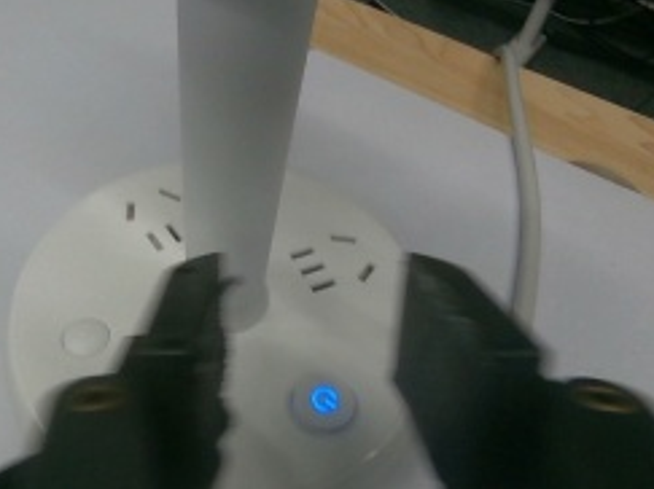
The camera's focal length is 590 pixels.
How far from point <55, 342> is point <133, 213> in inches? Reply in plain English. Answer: That's roughly 1.9 inches.
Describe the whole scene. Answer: Two dark, blurry gripper fingers reach over a white base with power outlet slots, a glowing blue power button and a pale upright post. The base rests on a light surface with a whitish cable to its right. A strip of light wood and a dark area are visible at the top right.
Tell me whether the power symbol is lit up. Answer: Yes, it is lit.
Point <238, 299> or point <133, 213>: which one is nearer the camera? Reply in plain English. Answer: Point <238, 299> is in front.
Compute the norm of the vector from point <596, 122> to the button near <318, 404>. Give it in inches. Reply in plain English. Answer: About 10.5 inches.
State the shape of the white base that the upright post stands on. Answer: The base is round, like a flat disc.
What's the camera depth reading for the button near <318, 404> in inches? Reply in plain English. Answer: About 5.6 inches from the camera.
